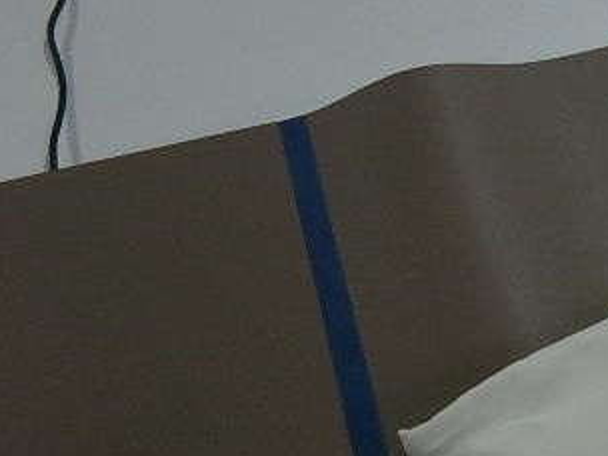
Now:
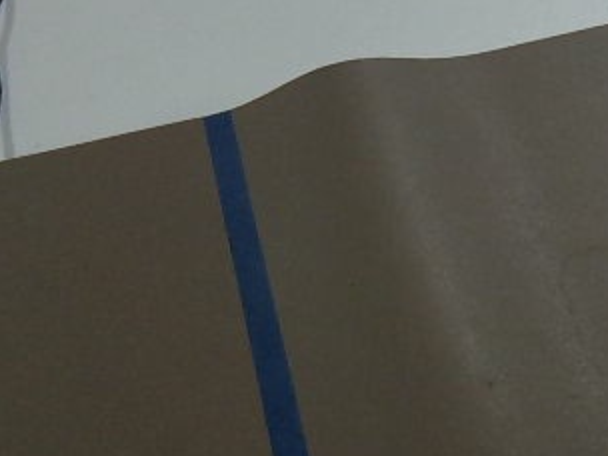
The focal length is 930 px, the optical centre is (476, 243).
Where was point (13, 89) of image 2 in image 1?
[78, 90]
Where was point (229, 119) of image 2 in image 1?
[304, 123]
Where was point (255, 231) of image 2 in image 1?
[331, 237]
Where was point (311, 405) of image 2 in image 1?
[391, 413]
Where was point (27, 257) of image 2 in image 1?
[107, 261]
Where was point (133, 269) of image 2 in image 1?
[212, 274]
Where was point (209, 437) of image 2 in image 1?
[291, 444]
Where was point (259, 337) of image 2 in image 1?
[338, 344]
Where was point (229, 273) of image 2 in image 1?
[307, 279]
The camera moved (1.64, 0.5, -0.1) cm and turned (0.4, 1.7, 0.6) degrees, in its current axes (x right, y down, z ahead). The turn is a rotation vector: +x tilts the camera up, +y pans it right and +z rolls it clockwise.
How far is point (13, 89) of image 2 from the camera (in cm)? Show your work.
Match in image 1: (78, 90)
Lens distortion: small
Without the rotation = (78, 90) rotated by (-0.4, -1.7, -0.6) degrees = (44, 99)
Disparity in x = 44 - 13 = 31 px
Pixels from centre = 44 - 476 = -432 px
Depth = (focal length × move right - pixels from centre × move ahead) / disparity = (930 × 1.64 - (-432) × (-0.1)) / 31 = (1525.2 - 43.2) / 31 = 1482 / 31 = 47.8 cm
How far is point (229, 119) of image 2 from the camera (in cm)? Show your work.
Match in image 1: (304, 123)
Lens distortion: small
Without the rotation = (304, 123) rotated by (-0.4, -1.7, -0.6) degrees = (274, 131)
Disparity in x = 274 - 229 = 45 px
Pixels from centre = 274 - 476 = -202 px
Depth = (focal length × move right - pixels from centre × move ahead) / disparity = (930 × 1.64 - (-202) × (-0.1)) / 45 = (1525.2 - 20.2) / 45 = 1505 / 45 = 33.4 cm
